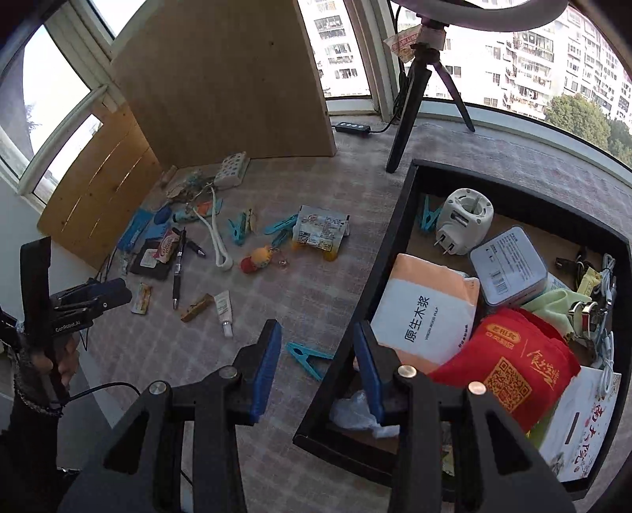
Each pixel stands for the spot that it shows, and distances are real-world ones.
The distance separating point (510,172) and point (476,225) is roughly 0.180m.
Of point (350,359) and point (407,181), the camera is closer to point (350,359).
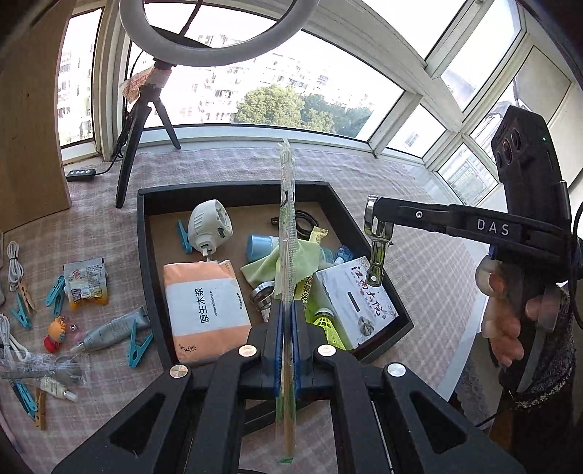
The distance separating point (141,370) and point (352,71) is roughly 0.780m.
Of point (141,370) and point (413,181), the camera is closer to point (141,370).
